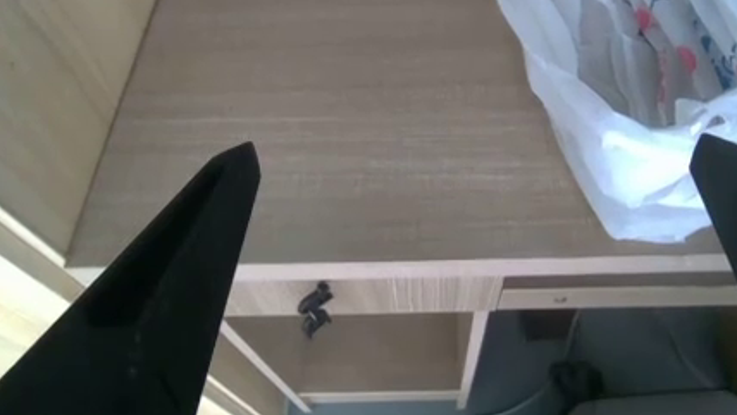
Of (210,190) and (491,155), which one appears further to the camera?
(491,155)

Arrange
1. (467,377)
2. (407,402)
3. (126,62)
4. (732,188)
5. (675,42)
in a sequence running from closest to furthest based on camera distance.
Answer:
(732,188)
(675,42)
(126,62)
(467,377)
(407,402)

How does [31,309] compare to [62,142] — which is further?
[31,309]

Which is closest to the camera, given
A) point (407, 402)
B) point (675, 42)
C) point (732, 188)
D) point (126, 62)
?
point (732, 188)

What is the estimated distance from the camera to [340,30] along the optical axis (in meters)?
0.528

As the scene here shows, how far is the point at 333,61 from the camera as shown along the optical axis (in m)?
0.507

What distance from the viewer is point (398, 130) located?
1.515ft

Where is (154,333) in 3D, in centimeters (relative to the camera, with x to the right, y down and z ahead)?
(-3.1, 1.8, 8.6)

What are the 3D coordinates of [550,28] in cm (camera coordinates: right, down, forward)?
(14.1, -13.9, 43.1)

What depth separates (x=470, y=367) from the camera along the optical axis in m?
0.767

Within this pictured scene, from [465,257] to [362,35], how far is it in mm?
240

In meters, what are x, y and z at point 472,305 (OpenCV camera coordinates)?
(0.094, 0.090, 0.516)

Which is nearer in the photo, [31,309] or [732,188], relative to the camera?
[732,188]

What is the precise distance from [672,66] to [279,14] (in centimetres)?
35.4

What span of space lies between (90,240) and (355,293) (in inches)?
7.98

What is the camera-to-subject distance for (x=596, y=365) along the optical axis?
1.035 metres

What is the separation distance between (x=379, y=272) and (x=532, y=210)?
121 mm

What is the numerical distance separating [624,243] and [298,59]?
1.023 feet

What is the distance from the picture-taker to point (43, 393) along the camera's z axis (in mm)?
76

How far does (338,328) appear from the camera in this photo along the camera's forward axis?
1016mm

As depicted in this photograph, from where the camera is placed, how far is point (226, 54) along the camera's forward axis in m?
0.520

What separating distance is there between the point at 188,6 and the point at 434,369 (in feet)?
2.210

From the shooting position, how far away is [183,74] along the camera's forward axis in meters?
0.510
